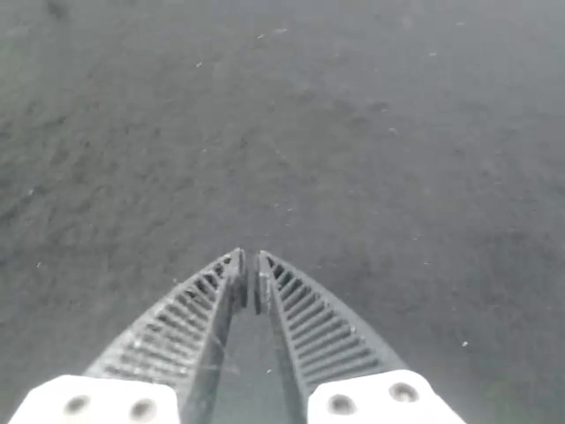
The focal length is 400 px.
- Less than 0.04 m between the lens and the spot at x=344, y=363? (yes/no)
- No
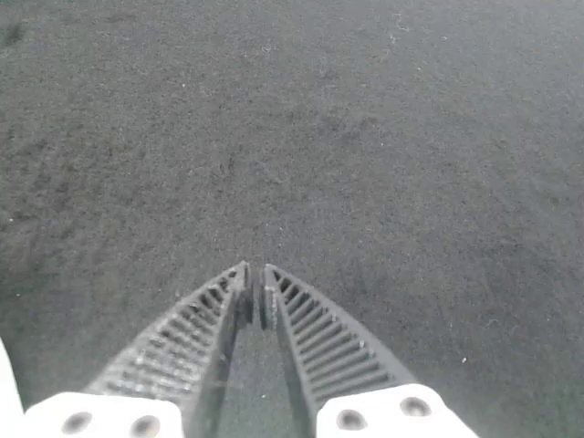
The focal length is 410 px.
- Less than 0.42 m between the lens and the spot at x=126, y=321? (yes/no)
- Yes
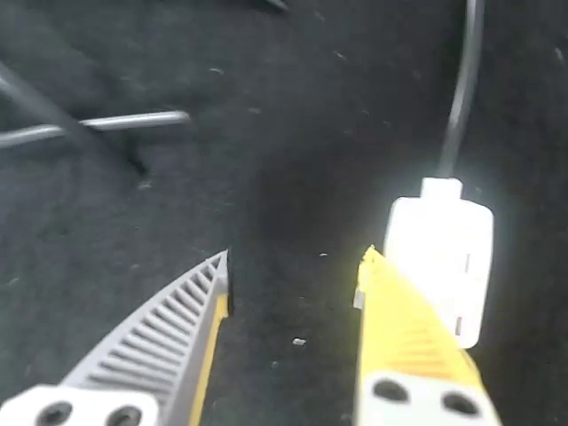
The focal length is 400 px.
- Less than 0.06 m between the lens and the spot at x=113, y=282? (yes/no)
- No
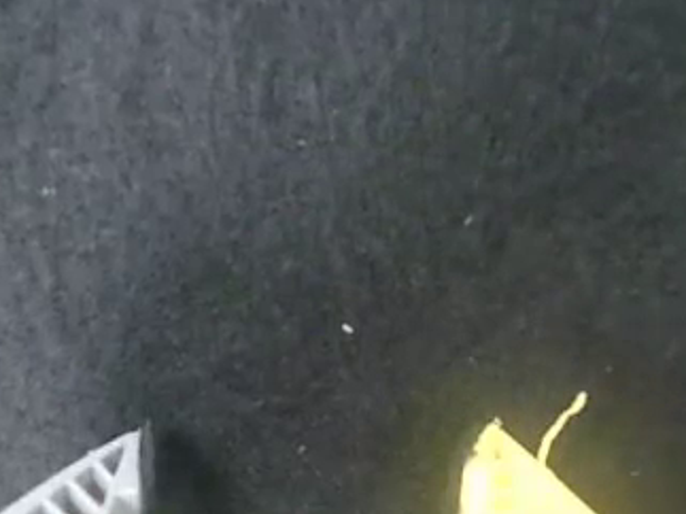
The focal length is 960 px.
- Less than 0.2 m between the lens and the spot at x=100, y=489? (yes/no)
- Yes
